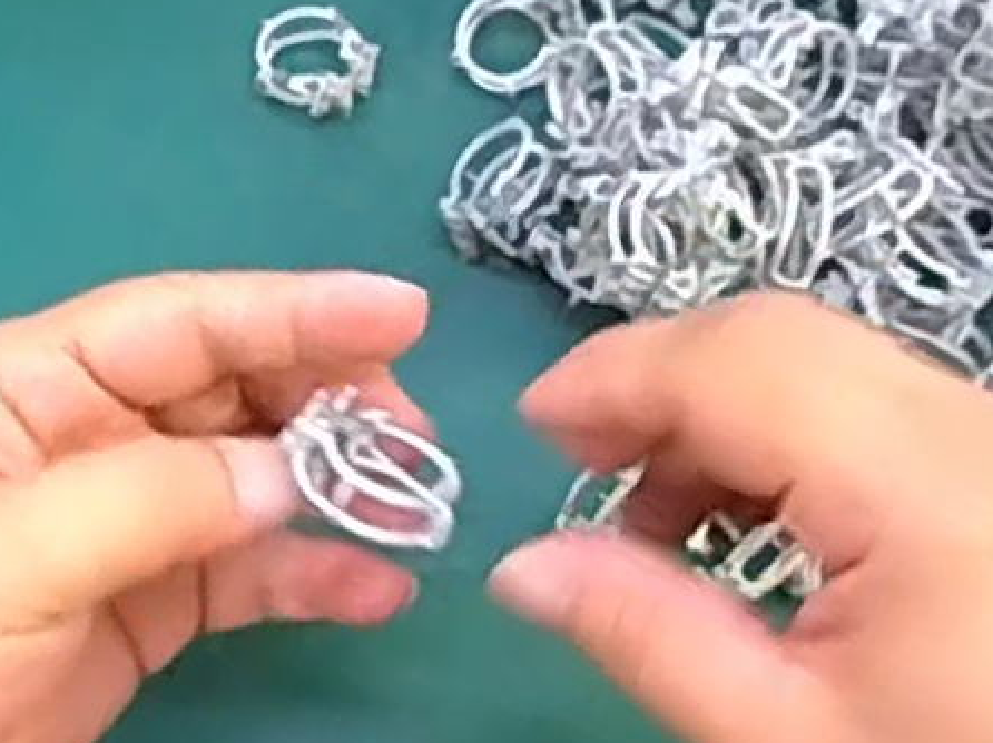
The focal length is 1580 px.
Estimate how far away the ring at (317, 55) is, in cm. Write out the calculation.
Endpoints: (252, 62), (379, 62)
True size: about 3.1 cm
Apparent size = 379 - 252 = 127 px
Distance from the camera = focal length * true size / apparent size = 1580 * 3.1 / 127 = 38.6 cm
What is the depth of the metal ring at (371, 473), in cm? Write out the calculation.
Endpoints: (288, 469), (459, 470)
True size: about 2.8 cm
Apparent size = sqrt((459 - 288)^2 + (470 - 469)^2) = 171 px
Distance from the camera = focal length * true size / apparent size = 1580 * 2.8 / 171 = 25.9 cm
